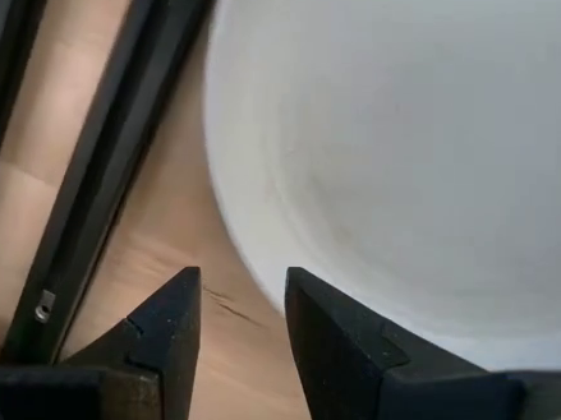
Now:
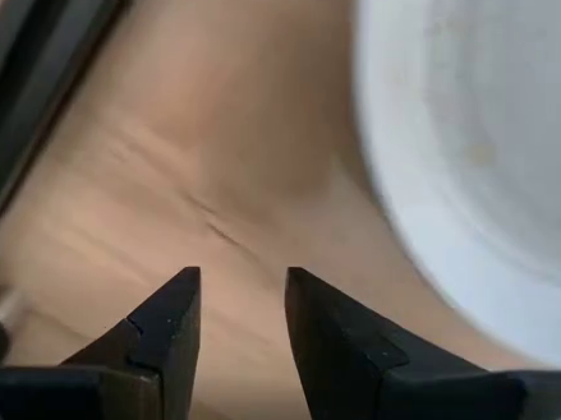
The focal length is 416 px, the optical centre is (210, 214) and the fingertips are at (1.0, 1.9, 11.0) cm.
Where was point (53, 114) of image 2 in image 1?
[101, 244]
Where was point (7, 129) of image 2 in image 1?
[73, 259]
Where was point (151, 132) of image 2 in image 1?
[170, 247]
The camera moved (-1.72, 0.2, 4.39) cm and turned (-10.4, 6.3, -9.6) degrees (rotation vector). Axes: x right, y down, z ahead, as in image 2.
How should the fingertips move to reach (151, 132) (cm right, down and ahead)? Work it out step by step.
Same point in image 1: (170, 247)
Lens distortion: small
Corrected for the turn = (170, 247) rotated by (10.4, -6.3, 9.6) degrees = (124, 160)
Disparity in y = 160 − 132 = 28 px
Pixels from centre = 160 − 214 = -54 px
Depth = (focal length × move down − pixels from centre × move ahead) ÷ disparity = (416 × 0.2 − (-54) × 4.39) ÷ 28 = (83.2 − (-237.06)) ÷ 28 = 320.26 ÷ 28 = 11.4 cm
Right of the camera = (x − centre x) × depth ÷ focal length = (151 − 210) × 11.4 ÷ 416 = -1.6 cm
Down from the camera = (y − centre y) × depth ÷ focal length = (132 − 214) × 11.4 ÷ 416 = -2.2 cm
From the fingertips = (right, down, depth) − fingertips = (-1.6, -2.2, 11.4) − (1.0, 1.9, 11.0) = (-2.6, -4.1, 0.4) cm
Between the fingers? no
